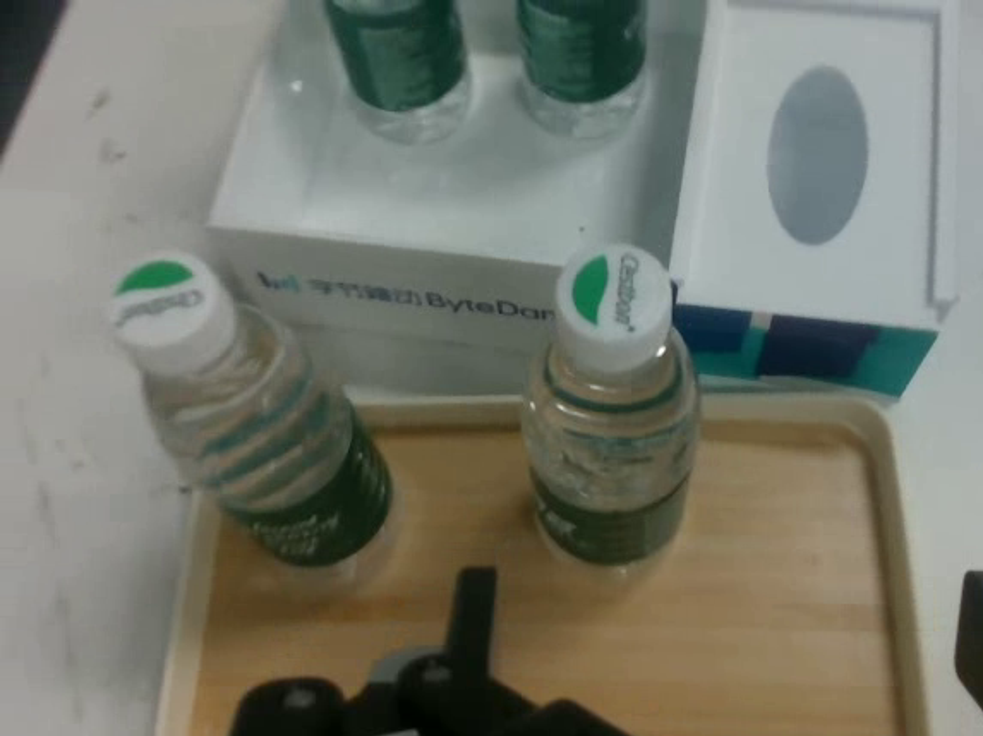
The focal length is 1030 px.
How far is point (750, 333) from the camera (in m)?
0.425
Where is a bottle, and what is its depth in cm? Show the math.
Location: (611, 407)
Edge pixels: (527, 391), (698, 426)
Apparent size = √((698 − 527)² + (426 − 391)²) = 175 px
Physical size ≈ 5.6 cm
Depth = focal length × physical size / apparent size = 1030 × 5.6 / 175 = 33.0 cm
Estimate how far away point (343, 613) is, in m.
0.439
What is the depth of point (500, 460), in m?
0.463
